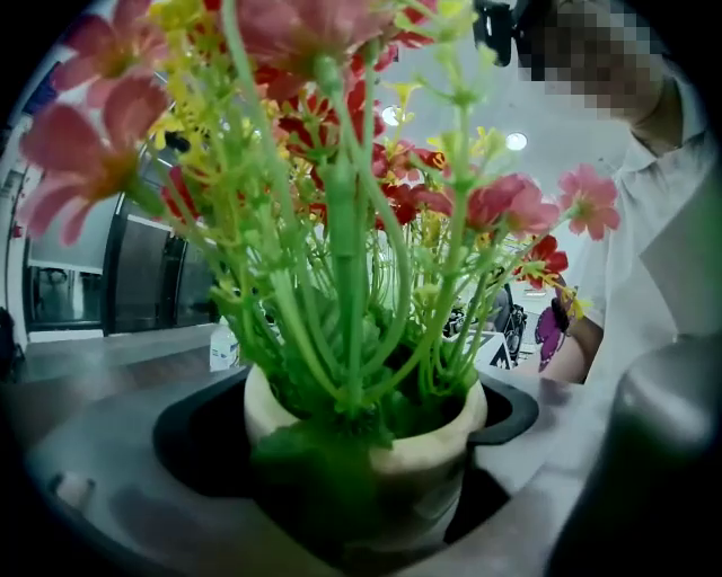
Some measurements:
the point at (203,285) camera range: 6.3ft
